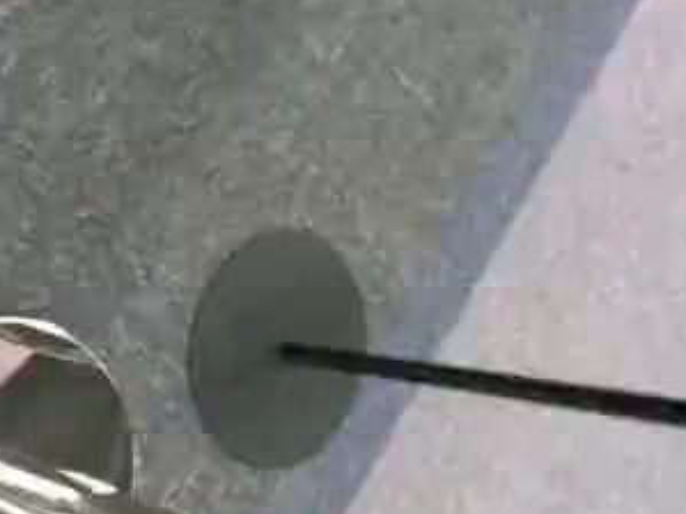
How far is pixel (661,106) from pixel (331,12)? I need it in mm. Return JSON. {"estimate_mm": 753}
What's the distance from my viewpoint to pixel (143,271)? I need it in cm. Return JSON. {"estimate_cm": 104}
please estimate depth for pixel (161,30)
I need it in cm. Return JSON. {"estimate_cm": 105}
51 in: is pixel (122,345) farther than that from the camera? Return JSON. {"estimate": false}
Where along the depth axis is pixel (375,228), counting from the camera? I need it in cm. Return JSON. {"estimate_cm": 130}
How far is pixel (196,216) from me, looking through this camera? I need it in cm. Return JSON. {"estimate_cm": 109}
